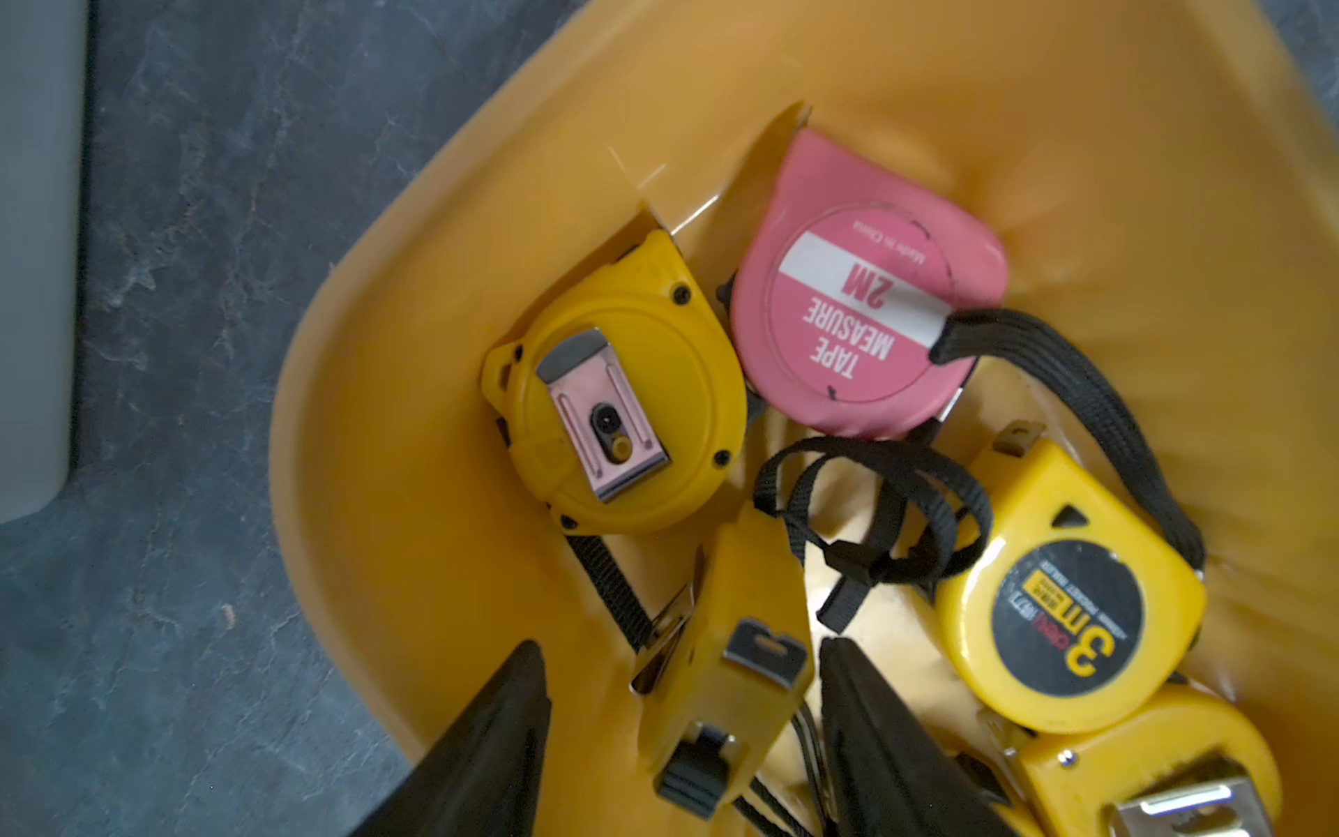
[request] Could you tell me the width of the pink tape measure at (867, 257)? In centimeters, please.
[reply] 4.7 centimeters
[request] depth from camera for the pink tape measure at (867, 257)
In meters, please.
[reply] 0.106 meters
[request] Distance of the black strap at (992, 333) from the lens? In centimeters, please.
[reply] 10.5 centimeters
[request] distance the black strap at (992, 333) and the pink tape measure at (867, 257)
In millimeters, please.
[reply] 32 millimeters
